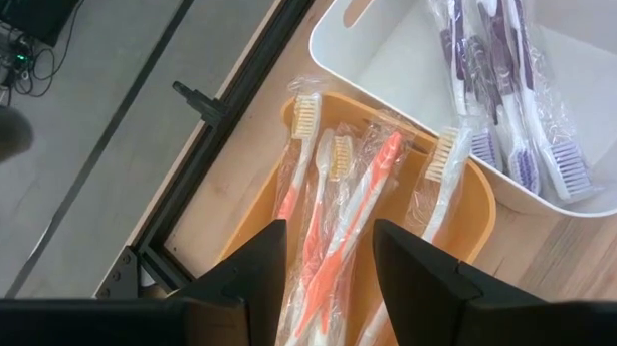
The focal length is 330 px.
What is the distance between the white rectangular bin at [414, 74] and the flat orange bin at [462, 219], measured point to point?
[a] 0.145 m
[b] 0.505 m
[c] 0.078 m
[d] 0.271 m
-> [a] 0.145 m
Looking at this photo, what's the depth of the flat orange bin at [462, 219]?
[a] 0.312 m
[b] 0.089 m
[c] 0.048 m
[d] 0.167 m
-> [d] 0.167 m
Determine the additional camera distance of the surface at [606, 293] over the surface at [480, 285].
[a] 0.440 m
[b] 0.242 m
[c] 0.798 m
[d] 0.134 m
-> [d] 0.134 m
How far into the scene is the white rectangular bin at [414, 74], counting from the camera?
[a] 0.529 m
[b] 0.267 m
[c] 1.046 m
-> [b] 0.267 m
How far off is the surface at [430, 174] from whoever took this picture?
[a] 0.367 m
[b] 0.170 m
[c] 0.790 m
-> [b] 0.170 m
